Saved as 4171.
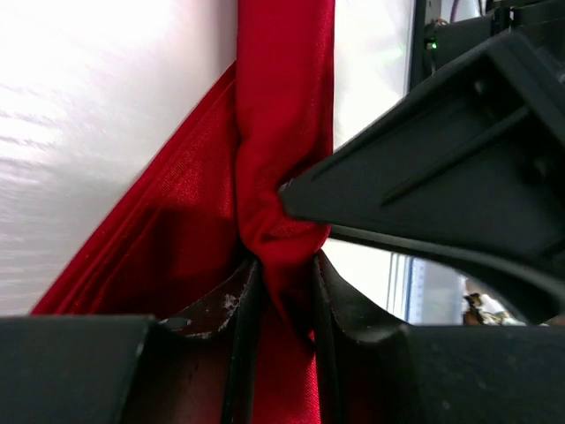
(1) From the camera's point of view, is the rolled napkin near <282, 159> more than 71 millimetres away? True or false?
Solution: True.
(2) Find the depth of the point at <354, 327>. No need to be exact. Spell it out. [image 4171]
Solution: Seventy-three millimetres.
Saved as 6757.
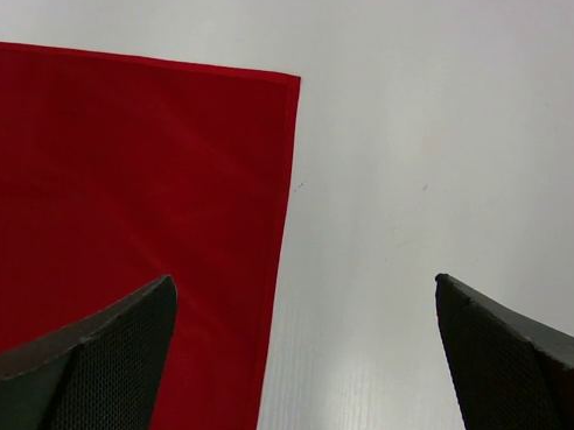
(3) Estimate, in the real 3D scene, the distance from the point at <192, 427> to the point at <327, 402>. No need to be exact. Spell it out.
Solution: One hundred four millimetres.
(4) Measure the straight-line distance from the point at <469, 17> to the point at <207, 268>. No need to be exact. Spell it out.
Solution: Three hundred twenty-eight millimetres.
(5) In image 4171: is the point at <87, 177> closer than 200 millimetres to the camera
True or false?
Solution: True.
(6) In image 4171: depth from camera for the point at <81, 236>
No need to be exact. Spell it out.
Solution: Ninety-one millimetres.
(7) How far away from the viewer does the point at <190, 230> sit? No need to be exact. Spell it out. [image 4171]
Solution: One hundred seventeen millimetres.
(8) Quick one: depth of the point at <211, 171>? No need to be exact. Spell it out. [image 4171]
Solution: One hundred twenty-four millimetres.
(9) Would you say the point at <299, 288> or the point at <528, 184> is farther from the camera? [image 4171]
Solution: The point at <299, 288>.
